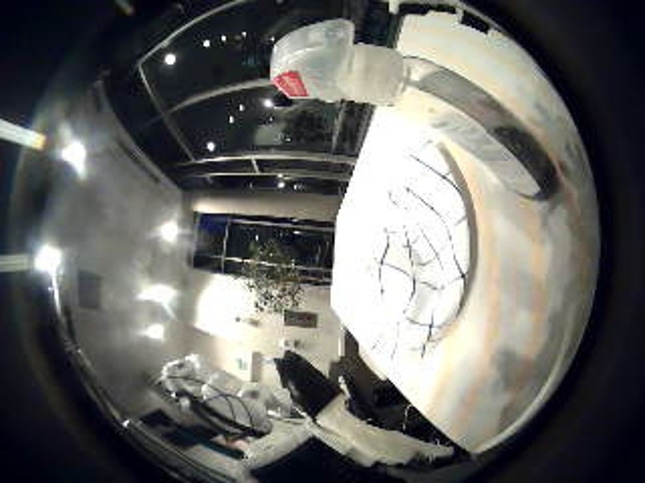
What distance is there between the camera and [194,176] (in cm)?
250.8

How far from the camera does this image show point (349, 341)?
8.262 ft

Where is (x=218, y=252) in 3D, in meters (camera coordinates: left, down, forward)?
(2.606, 0.413, 3.579)

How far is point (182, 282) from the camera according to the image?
3014mm

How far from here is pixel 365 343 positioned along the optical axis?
0.442 metres

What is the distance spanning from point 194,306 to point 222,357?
1.394m

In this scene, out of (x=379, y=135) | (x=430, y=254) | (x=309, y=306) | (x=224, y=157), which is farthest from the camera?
(x=309, y=306)

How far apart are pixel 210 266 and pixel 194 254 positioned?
633 millimetres

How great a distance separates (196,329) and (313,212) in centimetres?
397.4

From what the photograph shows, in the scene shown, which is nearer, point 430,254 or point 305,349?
point 430,254

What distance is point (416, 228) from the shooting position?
27.5cm

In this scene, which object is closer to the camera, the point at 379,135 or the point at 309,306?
the point at 379,135

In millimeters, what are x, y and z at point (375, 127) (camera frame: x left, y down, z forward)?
(-249, -478, 565)

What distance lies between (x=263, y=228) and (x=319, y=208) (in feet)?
5.710

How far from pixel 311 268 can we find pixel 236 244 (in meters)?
1.990

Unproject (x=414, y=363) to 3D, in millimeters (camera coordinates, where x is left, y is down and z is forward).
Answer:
(-176, 235, 202)

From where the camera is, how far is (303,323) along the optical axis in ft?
9.883

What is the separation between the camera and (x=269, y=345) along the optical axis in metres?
2.838

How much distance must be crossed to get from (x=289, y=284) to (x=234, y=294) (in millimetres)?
1649

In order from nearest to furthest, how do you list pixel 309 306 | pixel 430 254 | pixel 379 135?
pixel 430 254 → pixel 379 135 → pixel 309 306

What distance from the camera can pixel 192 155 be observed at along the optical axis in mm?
2014

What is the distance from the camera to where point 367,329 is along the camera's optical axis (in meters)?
0.455
